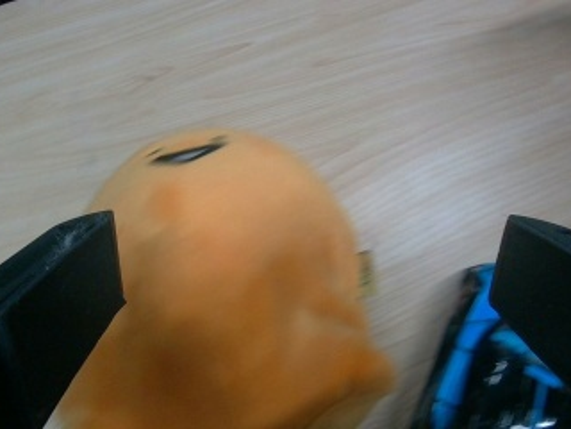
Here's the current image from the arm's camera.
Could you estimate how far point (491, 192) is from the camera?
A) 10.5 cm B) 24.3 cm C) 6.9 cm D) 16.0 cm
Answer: B) 24.3 cm
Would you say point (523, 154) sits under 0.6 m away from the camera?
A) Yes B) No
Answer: A) Yes
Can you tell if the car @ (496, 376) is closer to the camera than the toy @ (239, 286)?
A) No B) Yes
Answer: A) No
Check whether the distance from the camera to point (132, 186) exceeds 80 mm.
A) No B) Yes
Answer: B) Yes
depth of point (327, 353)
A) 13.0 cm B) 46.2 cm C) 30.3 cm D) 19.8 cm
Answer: A) 13.0 cm
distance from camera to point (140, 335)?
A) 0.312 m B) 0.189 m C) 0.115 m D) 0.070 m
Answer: C) 0.115 m
